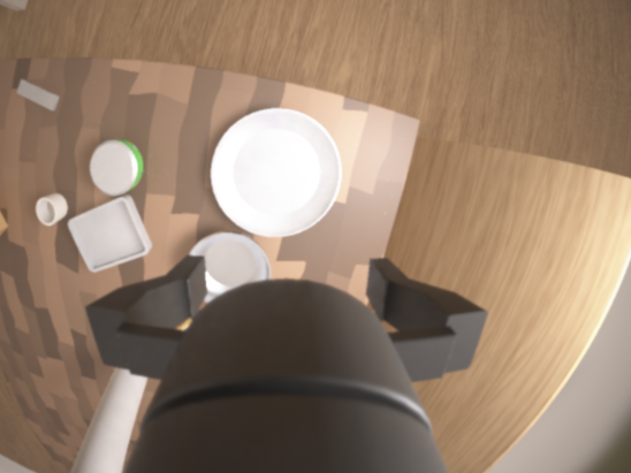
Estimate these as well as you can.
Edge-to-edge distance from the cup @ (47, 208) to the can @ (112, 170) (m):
0.091
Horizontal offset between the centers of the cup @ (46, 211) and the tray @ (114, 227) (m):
0.121
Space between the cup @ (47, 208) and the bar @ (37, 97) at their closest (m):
0.144
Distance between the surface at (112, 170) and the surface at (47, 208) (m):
0.179
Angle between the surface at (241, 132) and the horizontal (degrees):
28
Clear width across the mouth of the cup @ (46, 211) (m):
0.041
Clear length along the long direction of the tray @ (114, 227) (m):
0.124
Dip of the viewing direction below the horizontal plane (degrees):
66
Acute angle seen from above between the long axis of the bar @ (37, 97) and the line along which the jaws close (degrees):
27
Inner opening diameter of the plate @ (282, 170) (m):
0.193
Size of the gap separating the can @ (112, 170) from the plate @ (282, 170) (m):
0.115
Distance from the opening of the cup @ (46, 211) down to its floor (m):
0.029
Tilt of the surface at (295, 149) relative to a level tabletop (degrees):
0
